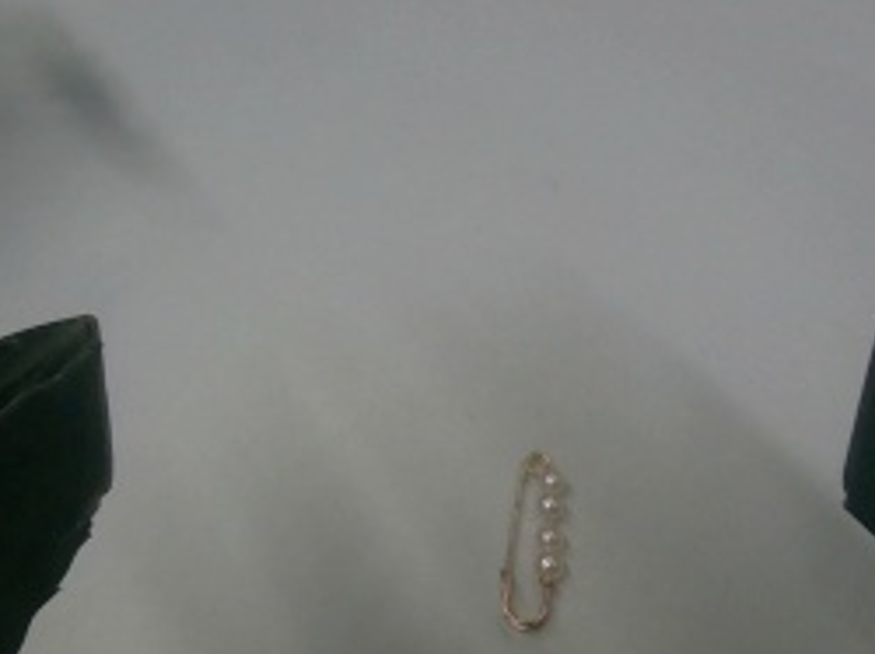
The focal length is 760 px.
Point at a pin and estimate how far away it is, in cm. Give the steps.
Location: (533, 564)
Edge pixels: (535, 452), (535, 631)
Size in pixels = 631 - 452 = 179 px
Real size: about 3.8 cm
Depth = focal length * real size / size in pixels = 760 * 3.8 / 179 = 16.1 cm
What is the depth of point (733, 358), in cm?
18.1
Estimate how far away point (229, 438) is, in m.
0.180
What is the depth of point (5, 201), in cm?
24.6
